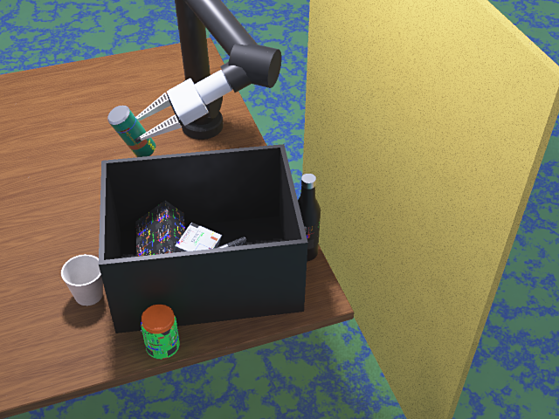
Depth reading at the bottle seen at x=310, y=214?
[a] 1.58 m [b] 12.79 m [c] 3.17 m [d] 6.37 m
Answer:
[a]
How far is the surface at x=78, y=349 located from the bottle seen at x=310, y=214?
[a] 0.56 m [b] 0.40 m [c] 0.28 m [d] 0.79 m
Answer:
[a]
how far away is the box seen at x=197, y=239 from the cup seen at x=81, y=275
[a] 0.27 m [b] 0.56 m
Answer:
[a]
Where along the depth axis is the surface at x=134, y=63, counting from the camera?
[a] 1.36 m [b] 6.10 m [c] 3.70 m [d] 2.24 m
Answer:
[d]
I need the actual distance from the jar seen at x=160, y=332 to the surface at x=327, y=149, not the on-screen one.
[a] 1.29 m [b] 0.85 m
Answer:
[a]
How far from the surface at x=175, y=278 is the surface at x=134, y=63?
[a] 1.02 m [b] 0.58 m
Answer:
[a]
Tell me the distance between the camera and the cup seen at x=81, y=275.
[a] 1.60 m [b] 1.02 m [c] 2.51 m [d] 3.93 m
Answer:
[a]
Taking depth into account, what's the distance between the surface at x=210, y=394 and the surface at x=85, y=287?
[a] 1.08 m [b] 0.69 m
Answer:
[a]
